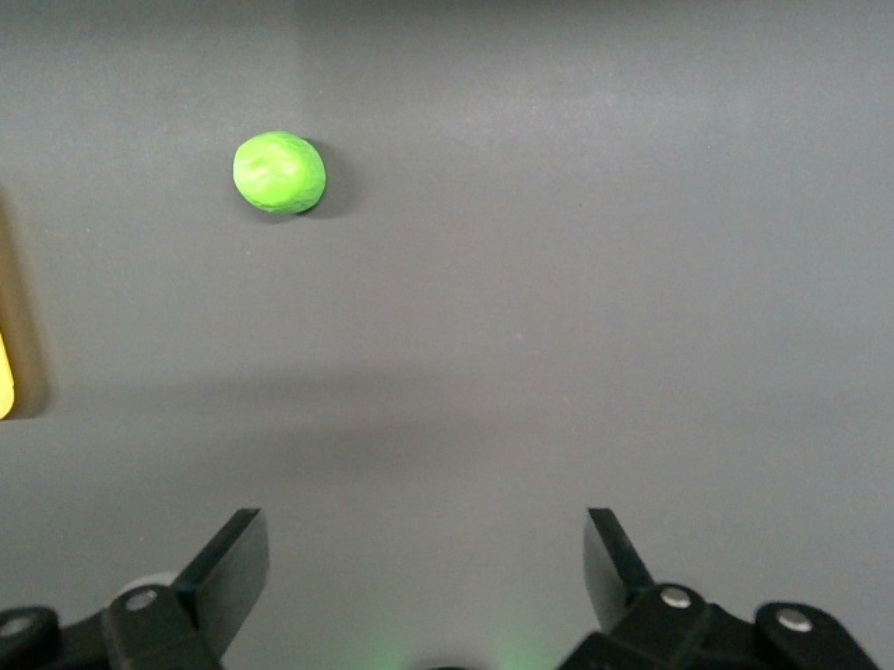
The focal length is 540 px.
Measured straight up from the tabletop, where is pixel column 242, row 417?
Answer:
0 mm
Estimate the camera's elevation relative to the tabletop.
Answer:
552 mm
